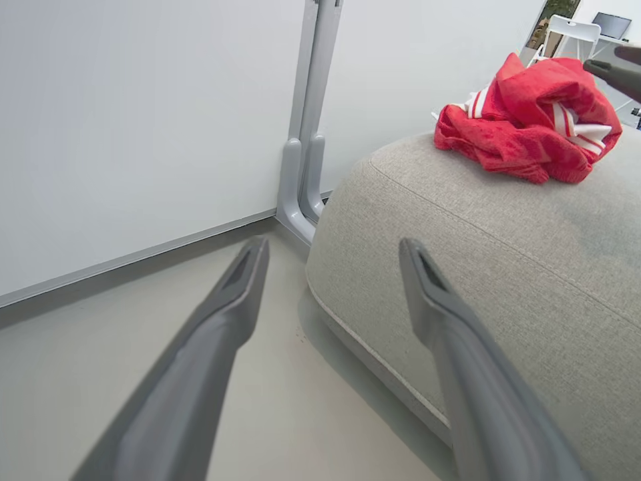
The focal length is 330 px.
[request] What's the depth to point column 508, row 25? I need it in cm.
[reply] about 95.5 centimetres
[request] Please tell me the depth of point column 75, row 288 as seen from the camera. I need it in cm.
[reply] about 56.9 centimetres
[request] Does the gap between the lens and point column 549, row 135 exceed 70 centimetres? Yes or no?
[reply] no
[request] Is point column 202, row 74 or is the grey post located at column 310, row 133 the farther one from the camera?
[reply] the grey post located at column 310, row 133
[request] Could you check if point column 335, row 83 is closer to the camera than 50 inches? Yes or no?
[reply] yes
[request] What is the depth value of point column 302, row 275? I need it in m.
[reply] about 0.711 metres
